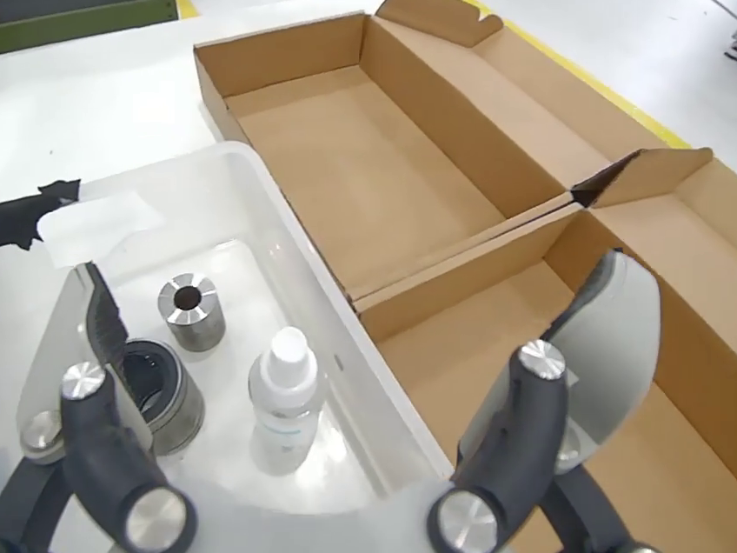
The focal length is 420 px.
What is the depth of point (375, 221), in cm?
37.9
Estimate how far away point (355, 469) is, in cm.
26.5
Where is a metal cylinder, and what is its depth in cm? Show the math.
Position in the image: (190, 312)
Edge pixels: (177, 275), (209, 350)
Size in pixels = √((209 − 177)² + (350 − 275)²) = 82 px
Real size ≈ 5.8 cm
Depth = focal length × real size / size in pixels = 420 × 5.8 / 82 = 29.7 cm
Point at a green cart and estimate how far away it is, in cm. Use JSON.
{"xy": [67, 23], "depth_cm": 86.8}
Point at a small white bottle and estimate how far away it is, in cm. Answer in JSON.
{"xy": [284, 396], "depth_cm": 18.4}
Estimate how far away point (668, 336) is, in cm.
28.3
